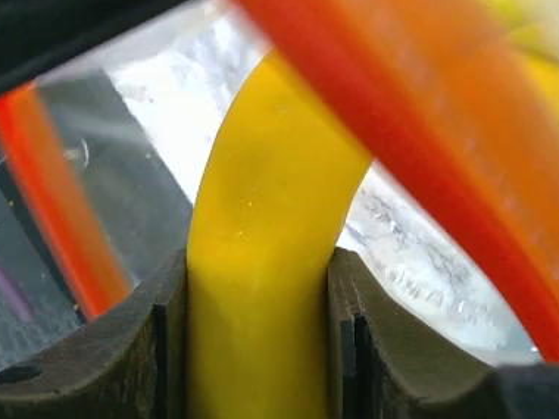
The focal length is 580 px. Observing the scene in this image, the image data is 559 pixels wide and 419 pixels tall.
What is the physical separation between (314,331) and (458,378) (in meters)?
0.054

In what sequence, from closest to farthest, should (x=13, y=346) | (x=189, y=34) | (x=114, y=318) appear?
(x=114, y=318) < (x=189, y=34) < (x=13, y=346)

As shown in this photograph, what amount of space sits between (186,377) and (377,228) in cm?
21.3

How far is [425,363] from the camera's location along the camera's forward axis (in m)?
0.075

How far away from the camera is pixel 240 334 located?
115 millimetres

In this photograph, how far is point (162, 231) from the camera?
0.376 m

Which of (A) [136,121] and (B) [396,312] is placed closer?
(B) [396,312]

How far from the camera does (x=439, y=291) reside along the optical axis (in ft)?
1.007

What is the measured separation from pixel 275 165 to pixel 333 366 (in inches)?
1.69

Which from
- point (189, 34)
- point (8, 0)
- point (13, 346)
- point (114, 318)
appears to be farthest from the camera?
point (13, 346)

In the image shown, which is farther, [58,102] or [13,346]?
[13,346]

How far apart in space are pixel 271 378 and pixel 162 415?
1.04 inches

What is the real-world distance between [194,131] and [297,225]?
0.814 ft

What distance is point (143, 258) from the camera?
385 mm

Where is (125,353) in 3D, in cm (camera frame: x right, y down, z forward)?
(-2.1, 2.0, 8.2)

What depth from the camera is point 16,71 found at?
0.070 metres

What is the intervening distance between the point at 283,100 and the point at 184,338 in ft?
0.173

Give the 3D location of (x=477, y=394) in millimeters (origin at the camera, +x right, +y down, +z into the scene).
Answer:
(14, 13, 41)

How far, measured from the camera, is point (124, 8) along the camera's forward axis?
67mm

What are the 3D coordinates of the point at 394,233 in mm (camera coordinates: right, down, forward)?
(62, 12, 312)

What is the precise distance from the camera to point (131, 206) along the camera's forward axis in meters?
0.383

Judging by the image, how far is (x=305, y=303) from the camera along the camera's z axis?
0.120 m

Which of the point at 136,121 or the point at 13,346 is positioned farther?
the point at 13,346
